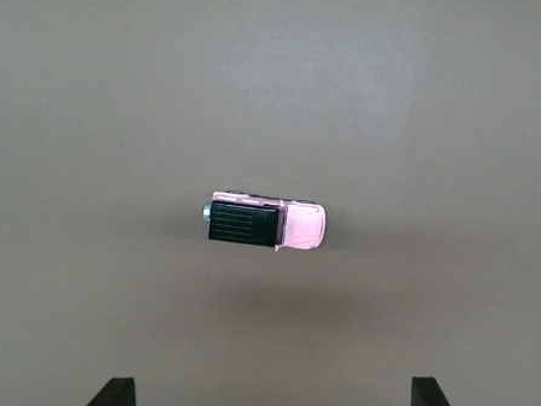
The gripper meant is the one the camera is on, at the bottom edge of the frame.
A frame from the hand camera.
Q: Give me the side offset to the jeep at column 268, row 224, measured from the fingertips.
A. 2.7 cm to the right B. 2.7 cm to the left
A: B
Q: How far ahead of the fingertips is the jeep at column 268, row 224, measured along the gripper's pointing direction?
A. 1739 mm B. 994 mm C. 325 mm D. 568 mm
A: C
